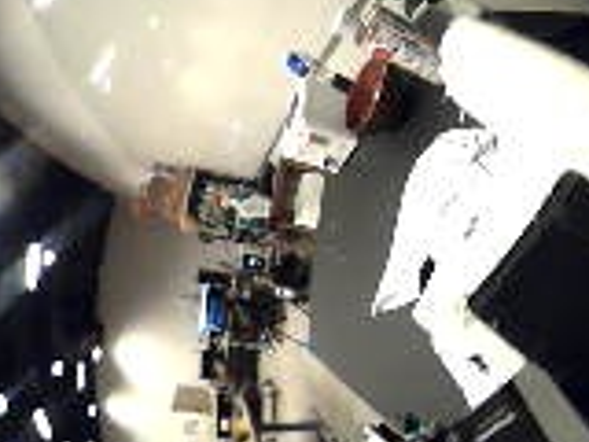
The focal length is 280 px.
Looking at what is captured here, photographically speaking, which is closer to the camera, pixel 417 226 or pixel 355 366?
pixel 417 226

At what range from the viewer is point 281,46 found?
831 millimetres

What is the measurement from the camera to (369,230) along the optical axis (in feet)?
2.002

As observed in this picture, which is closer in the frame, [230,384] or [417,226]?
[417,226]

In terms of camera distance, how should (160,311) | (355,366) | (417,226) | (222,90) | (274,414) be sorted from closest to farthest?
(417,226)
(355,366)
(222,90)
(274,414)
(160,311)

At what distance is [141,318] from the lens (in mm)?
5533

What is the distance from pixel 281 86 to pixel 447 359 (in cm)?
106.8

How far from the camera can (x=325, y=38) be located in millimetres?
751

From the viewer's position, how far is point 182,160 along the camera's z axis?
2288 mm

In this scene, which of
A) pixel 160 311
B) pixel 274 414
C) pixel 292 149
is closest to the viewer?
pixel 292 149

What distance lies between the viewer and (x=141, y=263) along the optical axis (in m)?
5.640

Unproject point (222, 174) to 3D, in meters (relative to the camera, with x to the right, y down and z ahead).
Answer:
(-0.640, -0.386, 2.486)

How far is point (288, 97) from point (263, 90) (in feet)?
0.371

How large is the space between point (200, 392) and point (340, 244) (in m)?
5.999

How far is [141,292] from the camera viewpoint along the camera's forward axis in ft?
18.342

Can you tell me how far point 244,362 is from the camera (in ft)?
18.429

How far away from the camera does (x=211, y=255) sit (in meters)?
5.941

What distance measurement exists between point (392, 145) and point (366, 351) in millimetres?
442

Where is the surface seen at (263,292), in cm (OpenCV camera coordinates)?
(-57.8, 127.2, 509.3)

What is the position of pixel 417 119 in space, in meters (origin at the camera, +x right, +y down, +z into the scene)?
(0.235, -0.195, 0.484)

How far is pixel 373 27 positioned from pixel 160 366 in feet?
22.410

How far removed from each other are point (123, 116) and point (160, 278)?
4.719 m

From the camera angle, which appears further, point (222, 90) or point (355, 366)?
point (222, 90)
